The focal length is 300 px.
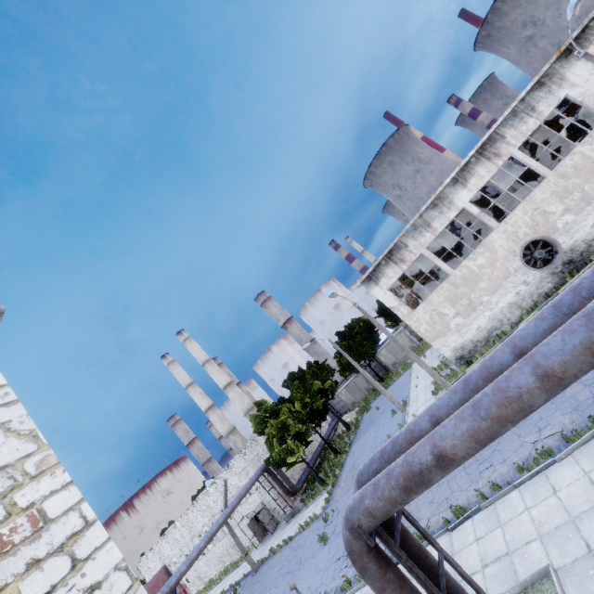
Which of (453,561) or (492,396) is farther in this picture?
(453,561)

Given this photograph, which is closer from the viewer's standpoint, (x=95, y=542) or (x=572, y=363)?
(x=95, y=542)

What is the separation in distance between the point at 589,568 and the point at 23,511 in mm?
10932

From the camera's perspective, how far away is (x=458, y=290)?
21.5 metres

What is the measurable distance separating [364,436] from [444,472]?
2814cm

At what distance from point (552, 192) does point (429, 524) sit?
20444mm

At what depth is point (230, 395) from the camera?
2172 inches

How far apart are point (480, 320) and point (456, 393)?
18674mm

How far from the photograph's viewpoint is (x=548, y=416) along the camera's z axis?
11.5 m

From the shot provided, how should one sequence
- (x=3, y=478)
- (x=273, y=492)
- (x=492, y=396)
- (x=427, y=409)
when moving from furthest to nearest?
(x=273, y=492)
(x=427, y=409)
(x=492, y=396)
(x=3, y=478)

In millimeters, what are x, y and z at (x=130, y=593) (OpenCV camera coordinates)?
(-1657, 2949, 2953)

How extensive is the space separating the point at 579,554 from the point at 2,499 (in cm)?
1138

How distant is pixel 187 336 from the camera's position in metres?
59.2

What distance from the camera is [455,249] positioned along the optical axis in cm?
4134

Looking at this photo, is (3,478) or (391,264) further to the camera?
(391,264)

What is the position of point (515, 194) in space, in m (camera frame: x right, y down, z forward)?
(25.37, -11.90, 34.47)

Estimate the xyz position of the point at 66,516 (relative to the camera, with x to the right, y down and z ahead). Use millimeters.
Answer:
(-2406, 2289, 3098)

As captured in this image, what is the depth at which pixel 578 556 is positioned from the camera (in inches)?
281

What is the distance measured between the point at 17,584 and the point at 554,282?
2564 cm

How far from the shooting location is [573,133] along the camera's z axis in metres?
32.1

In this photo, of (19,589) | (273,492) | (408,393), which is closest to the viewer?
(19,589)

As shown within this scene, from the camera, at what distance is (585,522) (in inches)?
298

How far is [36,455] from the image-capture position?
333 centimetres
